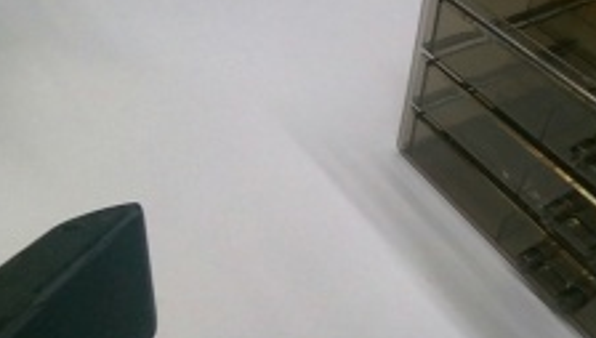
Q: distance from camera to point <145, 137>, in cm? Roughly is fine.
A: 34 cm.
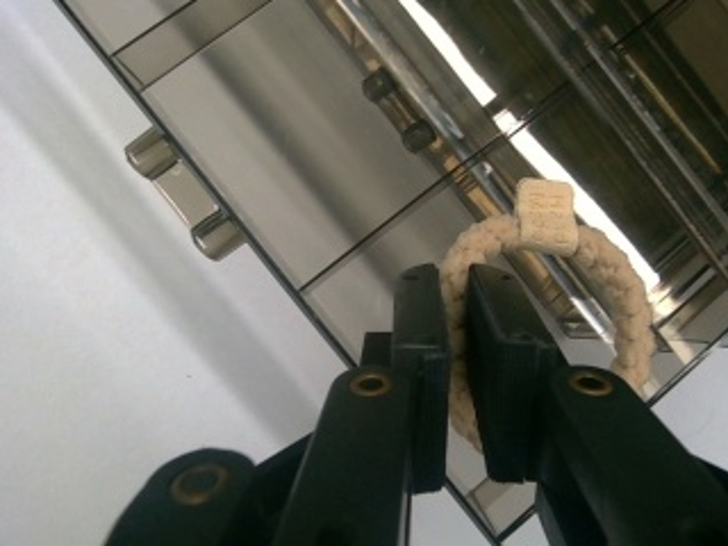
Q: distance from camera to point <121, 169>, in cm? Roughly is fine.
A: 20 cm.
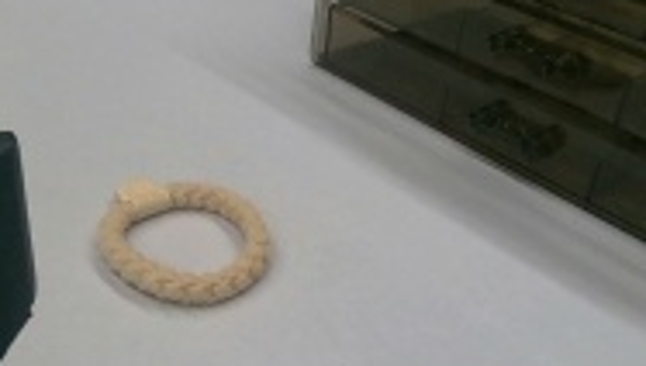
Q: distance from camera to point <285, 67>, in cm? Roughly is fine.
A: 36 cm.
